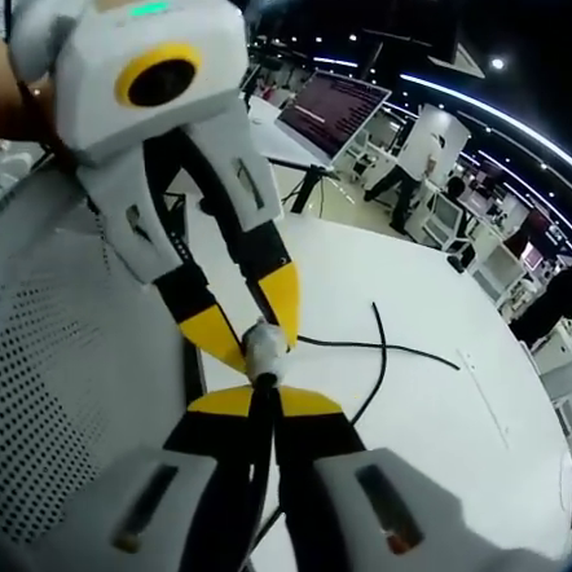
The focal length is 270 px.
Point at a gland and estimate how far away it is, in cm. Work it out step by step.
Pixel: (263, 341)
Opposite edges: (244, 352), (286, 348)
Size in the image = √((286 - 244)² + (352 - 348)²) = 42 px
Actual size ≈ 2.0 cm
Depth = focal length · actual size / size in the image = 270 · 2.0 / 42 = 12.9 cm
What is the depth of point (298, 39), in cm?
433.4
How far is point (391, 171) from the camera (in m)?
3.755
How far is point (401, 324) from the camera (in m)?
0.508
